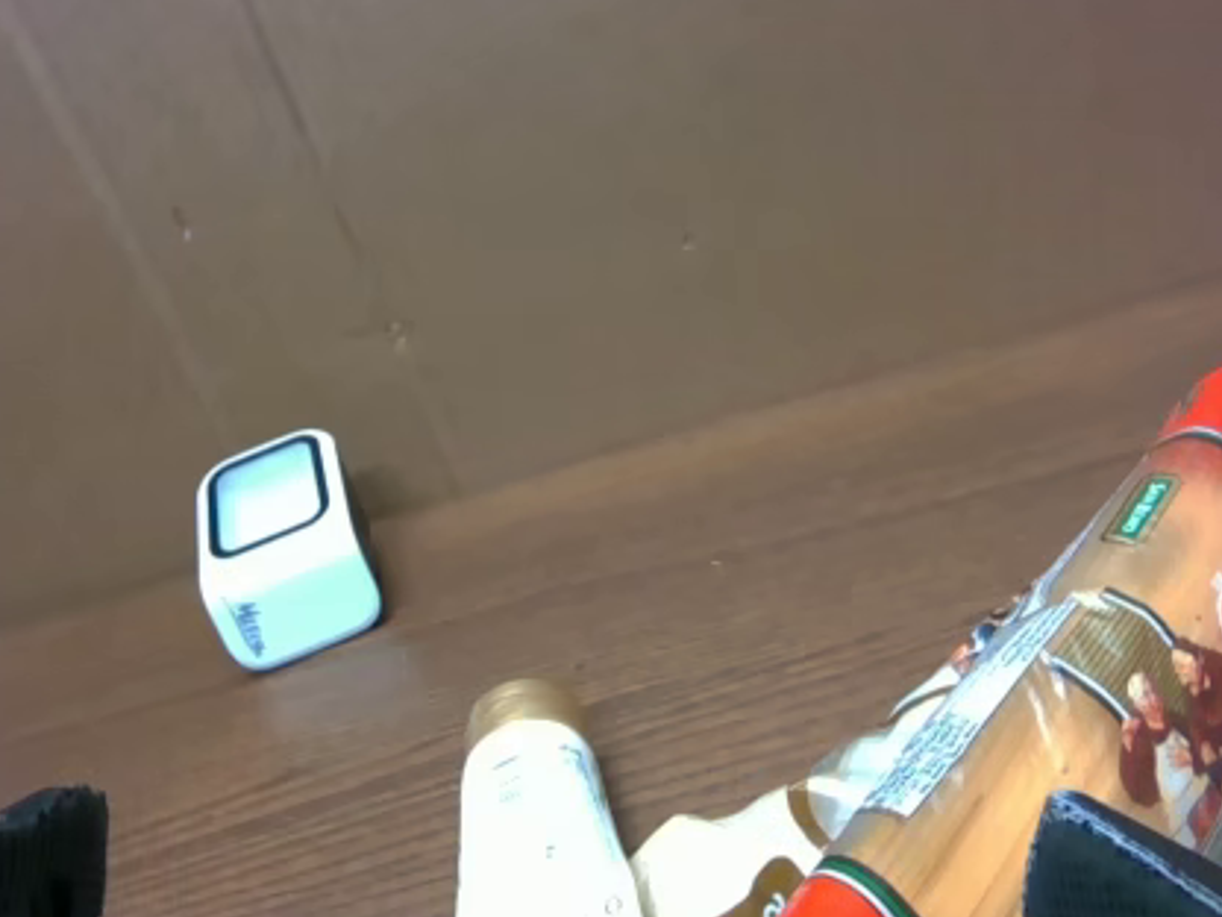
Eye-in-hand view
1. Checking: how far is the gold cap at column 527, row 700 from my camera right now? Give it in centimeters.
35.3 centimeters
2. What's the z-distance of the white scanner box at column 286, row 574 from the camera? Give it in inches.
20.5 inches
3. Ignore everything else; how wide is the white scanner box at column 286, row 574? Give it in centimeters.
9.2 centimeters
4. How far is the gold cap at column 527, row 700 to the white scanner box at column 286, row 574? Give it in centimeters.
22.0 centimeters
